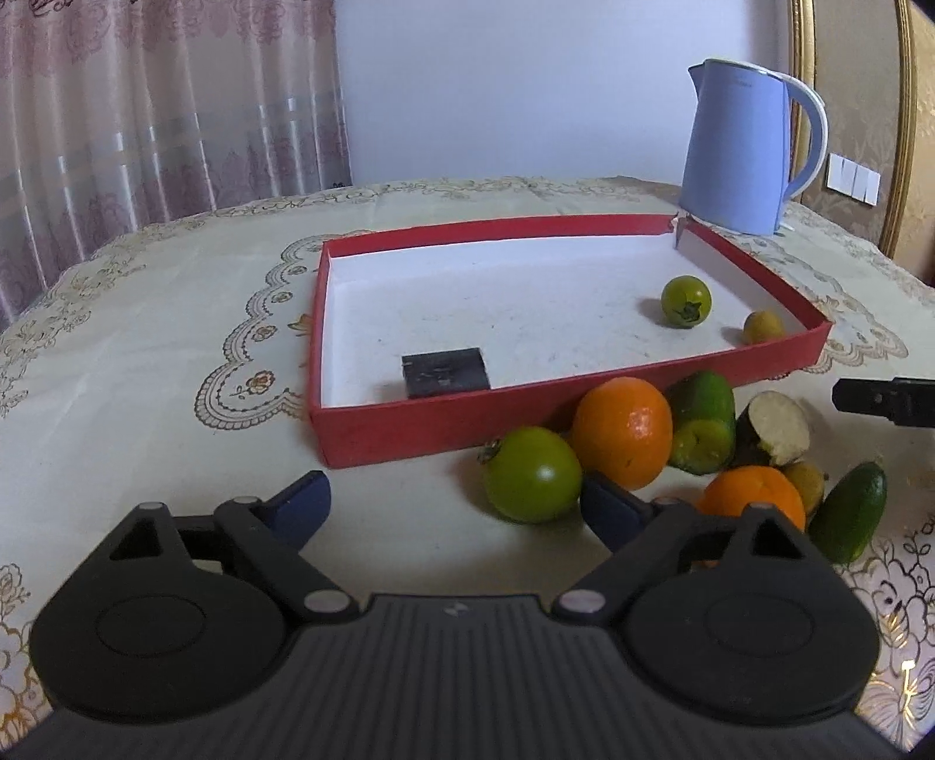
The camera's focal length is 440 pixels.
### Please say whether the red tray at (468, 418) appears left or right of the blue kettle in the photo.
left

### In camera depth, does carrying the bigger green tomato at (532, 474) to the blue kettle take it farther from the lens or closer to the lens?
farther

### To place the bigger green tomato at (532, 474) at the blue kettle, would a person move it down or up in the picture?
up

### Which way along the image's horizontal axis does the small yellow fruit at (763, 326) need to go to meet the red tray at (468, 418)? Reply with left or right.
left

